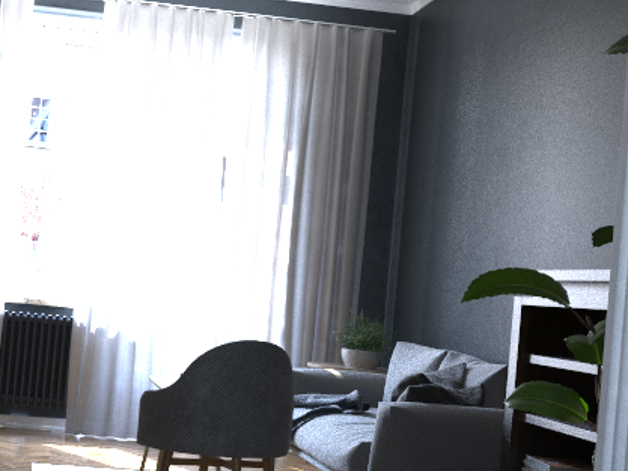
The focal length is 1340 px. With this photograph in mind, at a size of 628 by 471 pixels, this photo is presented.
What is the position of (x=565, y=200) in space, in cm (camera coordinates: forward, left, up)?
(615, -113, 16)

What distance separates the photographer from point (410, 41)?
29.6ft

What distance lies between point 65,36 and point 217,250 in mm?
1764

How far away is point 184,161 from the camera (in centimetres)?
851

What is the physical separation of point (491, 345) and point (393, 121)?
2506 millimetres

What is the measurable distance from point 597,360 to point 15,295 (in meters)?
5.82

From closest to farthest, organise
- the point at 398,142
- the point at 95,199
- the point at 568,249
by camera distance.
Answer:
the point at 568,249
the point at 95,199
the point at 398,142

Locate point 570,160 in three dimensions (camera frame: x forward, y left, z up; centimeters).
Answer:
(615, -115, 34)

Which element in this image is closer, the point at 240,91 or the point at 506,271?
the point at 506,271

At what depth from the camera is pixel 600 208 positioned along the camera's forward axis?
5.78m

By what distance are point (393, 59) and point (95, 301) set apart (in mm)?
2573

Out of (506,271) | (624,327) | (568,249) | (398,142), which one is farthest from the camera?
(398,142)

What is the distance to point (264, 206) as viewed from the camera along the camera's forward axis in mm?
8578

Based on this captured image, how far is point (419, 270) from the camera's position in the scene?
27.2ft

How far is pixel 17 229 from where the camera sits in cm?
867

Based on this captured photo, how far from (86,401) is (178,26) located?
97.0 inches

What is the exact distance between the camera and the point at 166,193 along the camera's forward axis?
27.9 feet

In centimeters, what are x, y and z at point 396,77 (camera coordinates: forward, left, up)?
(902, -55, 106)

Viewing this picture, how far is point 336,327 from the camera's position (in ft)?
28.6

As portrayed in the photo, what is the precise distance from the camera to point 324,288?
28.5 ft

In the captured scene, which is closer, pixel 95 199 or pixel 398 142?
pixel 95 199

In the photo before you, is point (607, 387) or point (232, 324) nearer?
point (607, 387)

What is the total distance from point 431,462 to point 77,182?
4118 millimetres
